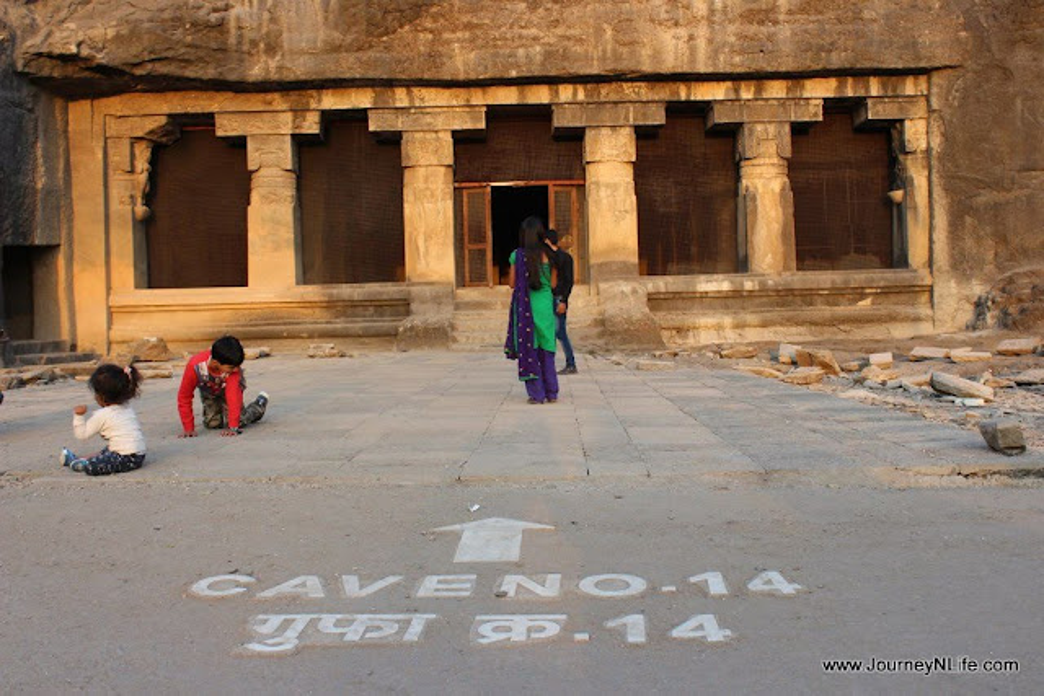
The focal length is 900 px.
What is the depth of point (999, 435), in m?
4.750
